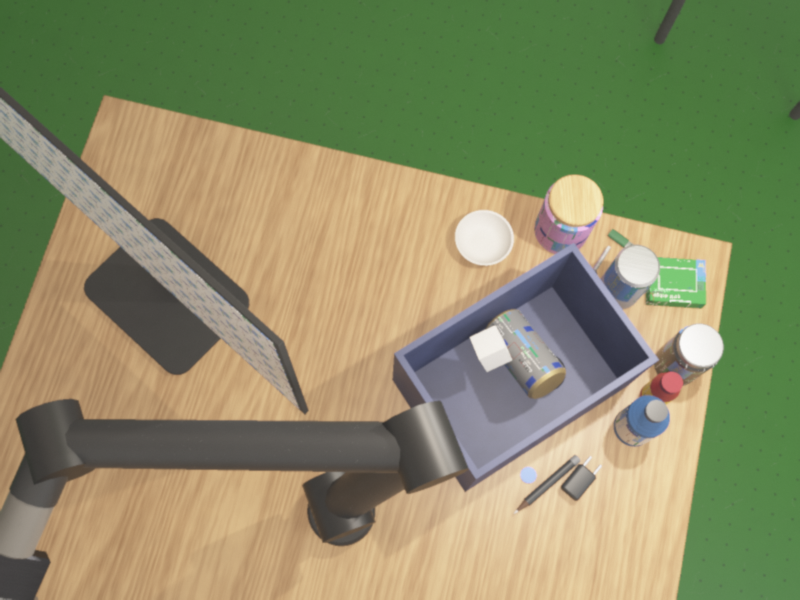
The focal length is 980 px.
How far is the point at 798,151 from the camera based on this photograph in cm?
239.3

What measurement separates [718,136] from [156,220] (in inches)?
57.58

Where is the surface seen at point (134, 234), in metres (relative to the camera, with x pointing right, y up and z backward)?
(-0.308, 0.076, -1.142)

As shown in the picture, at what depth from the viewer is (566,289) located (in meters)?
1.490

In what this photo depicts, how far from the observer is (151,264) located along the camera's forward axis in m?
1.273

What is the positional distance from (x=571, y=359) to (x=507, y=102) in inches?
42.19

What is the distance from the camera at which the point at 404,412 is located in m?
1.072

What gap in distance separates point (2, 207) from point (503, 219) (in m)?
1.331

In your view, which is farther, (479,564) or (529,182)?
(529,182)

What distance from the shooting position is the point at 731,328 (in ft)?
7.412

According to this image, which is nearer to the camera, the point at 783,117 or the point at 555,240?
the point at 555,240

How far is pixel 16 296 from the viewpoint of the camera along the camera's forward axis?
2242 millimetres

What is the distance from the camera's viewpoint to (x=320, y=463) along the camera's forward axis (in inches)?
42.93

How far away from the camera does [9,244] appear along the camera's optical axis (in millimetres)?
2278

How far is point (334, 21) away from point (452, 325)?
1.357m

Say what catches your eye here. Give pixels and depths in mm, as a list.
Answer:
- block (490, 348): 1370 mm

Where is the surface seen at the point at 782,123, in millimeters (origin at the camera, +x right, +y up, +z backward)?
(938, 433, -2414)

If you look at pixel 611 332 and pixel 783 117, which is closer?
pixel 611 332
